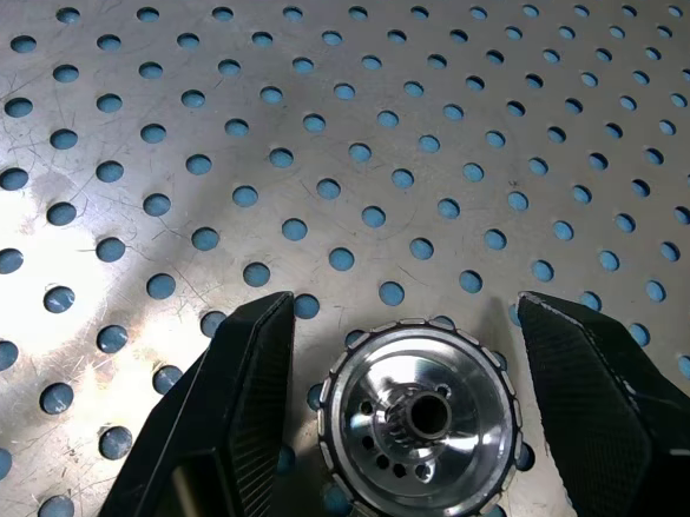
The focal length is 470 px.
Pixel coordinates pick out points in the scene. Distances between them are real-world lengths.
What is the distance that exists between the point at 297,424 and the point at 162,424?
49mm

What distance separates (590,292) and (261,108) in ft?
0.361

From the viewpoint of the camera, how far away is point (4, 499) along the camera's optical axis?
9.4cm

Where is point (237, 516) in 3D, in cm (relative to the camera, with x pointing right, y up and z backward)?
(-1.5, -3.5, -6.3)

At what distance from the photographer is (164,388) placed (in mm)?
107

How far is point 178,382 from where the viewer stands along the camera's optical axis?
0.071m

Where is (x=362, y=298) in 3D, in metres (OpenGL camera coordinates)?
(0.005, -0.010, -0.122)

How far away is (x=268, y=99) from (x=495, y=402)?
0.346 feet

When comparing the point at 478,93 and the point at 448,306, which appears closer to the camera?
the point at 448,306

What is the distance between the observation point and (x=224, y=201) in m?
0.126

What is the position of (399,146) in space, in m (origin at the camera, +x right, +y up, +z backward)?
(0.016, 0.034, -0.141)

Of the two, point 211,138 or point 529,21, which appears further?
point 529,21

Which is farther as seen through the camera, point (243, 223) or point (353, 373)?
point (243, 223)

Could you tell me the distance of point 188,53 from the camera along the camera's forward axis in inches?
5.61

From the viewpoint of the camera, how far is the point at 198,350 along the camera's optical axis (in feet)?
0.363

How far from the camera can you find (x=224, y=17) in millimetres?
153

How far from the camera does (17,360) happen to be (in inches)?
4.10

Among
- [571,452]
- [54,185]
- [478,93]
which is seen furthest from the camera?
[478,93]

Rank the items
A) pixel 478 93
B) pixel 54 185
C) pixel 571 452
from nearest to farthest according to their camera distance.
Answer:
pixel 571 452 → pixel 54 185 → pixel 478 93

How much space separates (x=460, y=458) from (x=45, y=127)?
0.134 meters

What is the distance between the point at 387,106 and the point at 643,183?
0.294ft

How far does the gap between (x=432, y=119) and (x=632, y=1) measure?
0.117 metres

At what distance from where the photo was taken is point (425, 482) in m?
0.093
